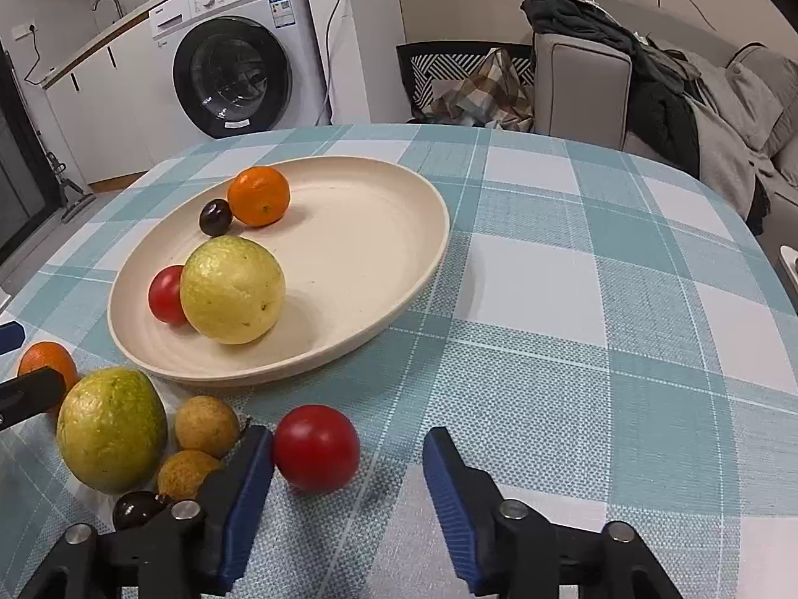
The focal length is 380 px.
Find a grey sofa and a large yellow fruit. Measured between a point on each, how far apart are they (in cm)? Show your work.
Grey sofa: pixel (583, 87), depth ≈ 53.9 cm
Large yellow fruit: pixel (233, 298), depth ≈ 14.5 cm
Offset in the image plane ≈ 74.6 cm
Depth offset = 53.9 − 14.5 = 39.4 cm
Distance = √(offset in the image plane² + depth offset²) = √(74.6² + 39.4²) = 84.4 cm
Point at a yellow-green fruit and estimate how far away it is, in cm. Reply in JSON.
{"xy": [111, 428], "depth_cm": 11.2}
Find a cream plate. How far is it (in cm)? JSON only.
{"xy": [361, 264], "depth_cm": 20.2}
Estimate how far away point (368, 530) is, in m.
0.12
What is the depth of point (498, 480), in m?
0.12
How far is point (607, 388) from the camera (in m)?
0.13
